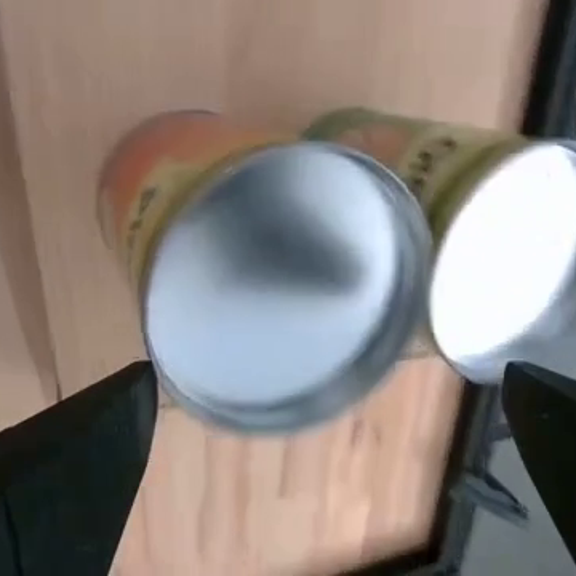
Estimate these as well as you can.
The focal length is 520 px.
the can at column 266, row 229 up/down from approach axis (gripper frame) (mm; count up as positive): 31
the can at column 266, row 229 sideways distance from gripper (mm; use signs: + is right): -15
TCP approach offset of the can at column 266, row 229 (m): 0.006
